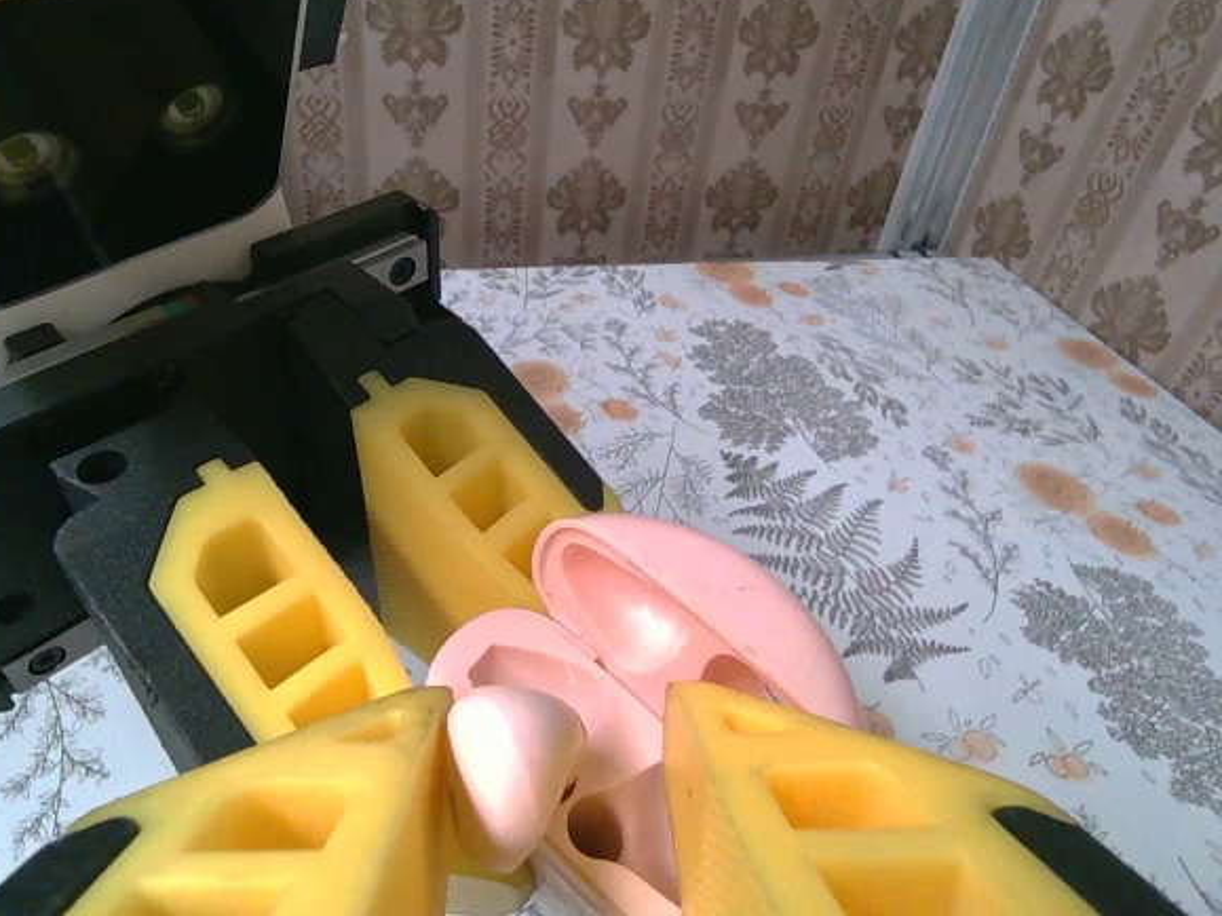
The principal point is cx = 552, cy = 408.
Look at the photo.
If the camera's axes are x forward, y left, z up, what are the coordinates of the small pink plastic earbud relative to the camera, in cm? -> 7.6, 0.3, -3.0
